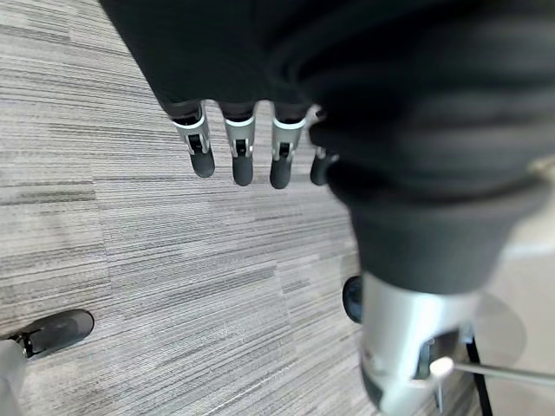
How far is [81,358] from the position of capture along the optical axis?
0.49 m

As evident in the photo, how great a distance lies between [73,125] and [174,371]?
1.769 ft

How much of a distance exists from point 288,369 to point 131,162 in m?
0.63

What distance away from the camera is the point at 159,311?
56.9 centimetres

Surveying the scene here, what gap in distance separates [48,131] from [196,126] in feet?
1.85

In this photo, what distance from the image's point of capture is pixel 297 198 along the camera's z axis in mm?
820

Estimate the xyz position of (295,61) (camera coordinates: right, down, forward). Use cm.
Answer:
(0.3, -3.8, 6.4)

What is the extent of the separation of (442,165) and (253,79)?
0.06 metres

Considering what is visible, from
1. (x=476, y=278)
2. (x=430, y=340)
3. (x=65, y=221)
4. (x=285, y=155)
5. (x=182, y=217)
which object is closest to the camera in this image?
(x=476, y=278)

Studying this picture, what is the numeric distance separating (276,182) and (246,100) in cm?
9.6

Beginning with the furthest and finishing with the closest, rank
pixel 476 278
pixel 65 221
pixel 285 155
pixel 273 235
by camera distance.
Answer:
pixel 273 235
pixel 65 221
pixel 285 155
pixel 476 278

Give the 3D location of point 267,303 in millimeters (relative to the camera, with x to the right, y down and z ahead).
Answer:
(-42, 210, 710)

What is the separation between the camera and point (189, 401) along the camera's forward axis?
573 mm

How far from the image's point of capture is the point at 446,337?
0.275ft

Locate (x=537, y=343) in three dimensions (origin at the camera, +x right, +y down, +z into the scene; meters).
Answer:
(1.046, 0.497, 1.113)

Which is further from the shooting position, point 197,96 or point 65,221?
point 65,221

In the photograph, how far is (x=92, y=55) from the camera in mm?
577

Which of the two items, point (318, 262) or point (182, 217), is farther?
point (318, 262)

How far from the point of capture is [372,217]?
0.06 meters

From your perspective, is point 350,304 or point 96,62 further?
point 350,304

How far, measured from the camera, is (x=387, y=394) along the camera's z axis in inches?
3.85

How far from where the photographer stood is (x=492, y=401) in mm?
1298

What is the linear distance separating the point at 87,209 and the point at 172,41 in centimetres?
57.5
